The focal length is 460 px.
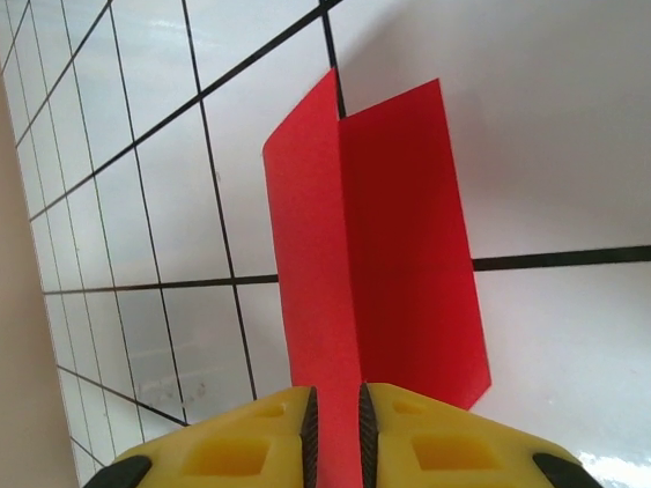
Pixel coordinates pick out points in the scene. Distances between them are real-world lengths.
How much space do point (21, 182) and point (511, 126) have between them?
0.704m

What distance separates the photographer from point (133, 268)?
0.355 metres

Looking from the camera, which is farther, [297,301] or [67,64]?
[67,64]

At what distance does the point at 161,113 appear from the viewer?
0.279 m

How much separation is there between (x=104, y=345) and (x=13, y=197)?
337mm

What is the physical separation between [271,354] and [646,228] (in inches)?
6.76

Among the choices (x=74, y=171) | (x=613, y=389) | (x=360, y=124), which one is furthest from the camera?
(x=74, y=171)

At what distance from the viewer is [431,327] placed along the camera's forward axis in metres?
0.151

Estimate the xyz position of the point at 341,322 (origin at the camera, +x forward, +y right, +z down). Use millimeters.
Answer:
(177, 6, 30)

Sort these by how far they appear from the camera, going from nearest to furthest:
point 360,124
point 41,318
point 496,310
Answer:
point 496,310, point 360,124, point 41,318

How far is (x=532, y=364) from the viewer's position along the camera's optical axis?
0.428ft

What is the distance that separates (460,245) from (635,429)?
2.54 inches

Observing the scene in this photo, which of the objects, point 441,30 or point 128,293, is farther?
point 128,293

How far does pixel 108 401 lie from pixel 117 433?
32 millimetres

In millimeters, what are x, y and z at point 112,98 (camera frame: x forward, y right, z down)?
(334, -157, -107)

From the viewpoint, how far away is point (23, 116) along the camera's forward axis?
557mm

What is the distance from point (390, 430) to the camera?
70mm

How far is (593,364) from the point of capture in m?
0.118

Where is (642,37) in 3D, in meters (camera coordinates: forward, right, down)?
(0.100, 0.071, -0.046)

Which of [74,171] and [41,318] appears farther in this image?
[41,318]

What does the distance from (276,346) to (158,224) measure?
0.135 m

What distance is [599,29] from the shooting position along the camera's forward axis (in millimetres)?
106

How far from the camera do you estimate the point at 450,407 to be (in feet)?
0.254
